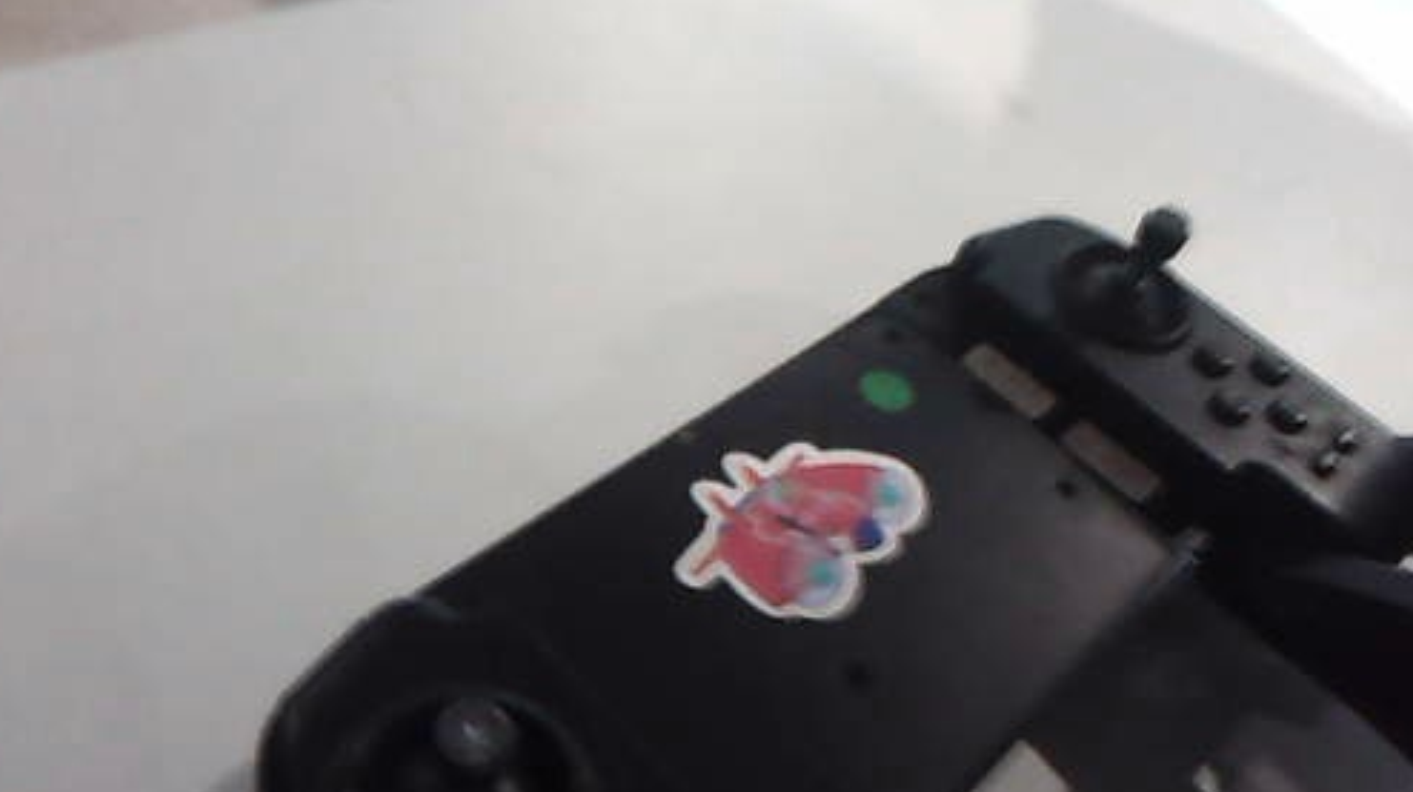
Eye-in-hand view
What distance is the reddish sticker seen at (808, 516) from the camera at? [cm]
22.7 centimetres.
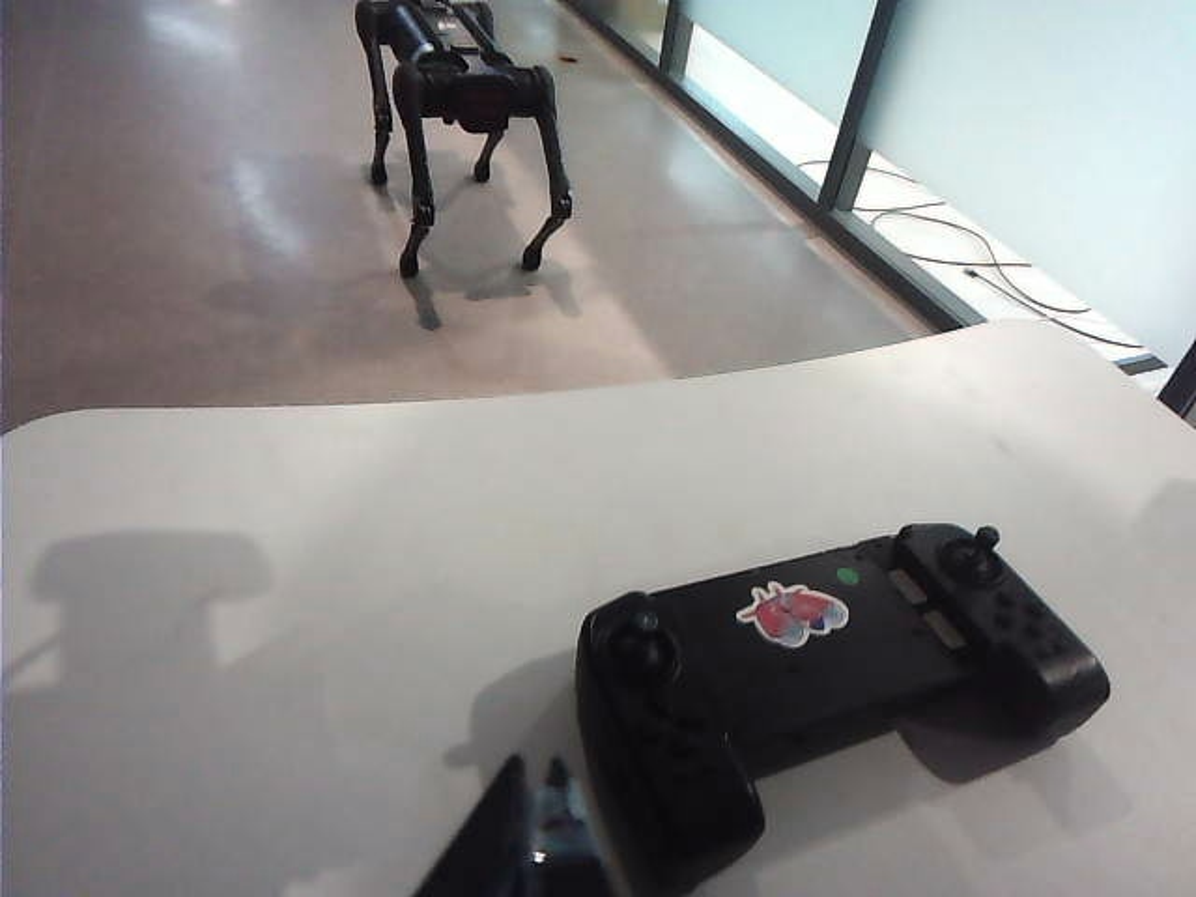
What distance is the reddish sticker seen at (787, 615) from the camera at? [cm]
37.4 centimetres.
